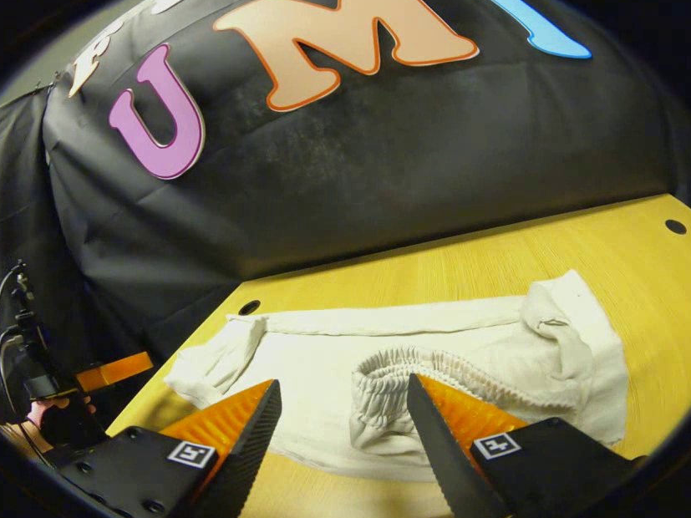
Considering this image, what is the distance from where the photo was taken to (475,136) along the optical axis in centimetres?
32.7

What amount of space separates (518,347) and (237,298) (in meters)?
0.554

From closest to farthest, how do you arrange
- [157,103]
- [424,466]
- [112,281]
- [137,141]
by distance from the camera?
[424,466]
[157,103]
[137,141]
[112,281]

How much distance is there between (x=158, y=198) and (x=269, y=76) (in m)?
0.367

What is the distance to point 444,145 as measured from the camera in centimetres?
34.9

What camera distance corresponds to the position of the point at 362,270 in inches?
19.37

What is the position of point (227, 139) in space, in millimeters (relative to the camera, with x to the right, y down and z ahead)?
(-199, -235, 385)

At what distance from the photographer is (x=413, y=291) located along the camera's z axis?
377 millimetres

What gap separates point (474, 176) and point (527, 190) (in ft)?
0.329

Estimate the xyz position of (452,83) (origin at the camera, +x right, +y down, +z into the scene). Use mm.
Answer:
(158, -294, 286)

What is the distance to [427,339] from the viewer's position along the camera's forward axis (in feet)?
0.888

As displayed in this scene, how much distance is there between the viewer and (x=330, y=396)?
9.67 inches

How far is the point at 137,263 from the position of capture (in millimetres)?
553

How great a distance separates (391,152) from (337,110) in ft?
0.361

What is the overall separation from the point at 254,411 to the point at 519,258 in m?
0.392

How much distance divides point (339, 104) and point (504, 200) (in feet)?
1.016

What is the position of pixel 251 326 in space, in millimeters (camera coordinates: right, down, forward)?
(-152, 123, 402)

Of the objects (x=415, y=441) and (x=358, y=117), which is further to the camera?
(x=358, y=117)

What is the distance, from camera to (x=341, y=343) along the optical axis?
1.055ft

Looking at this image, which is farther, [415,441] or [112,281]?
[112,281]

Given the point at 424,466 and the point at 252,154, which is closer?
the point at 424,466

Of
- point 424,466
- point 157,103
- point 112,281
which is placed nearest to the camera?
point 424,466

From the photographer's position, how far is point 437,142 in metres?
0.348
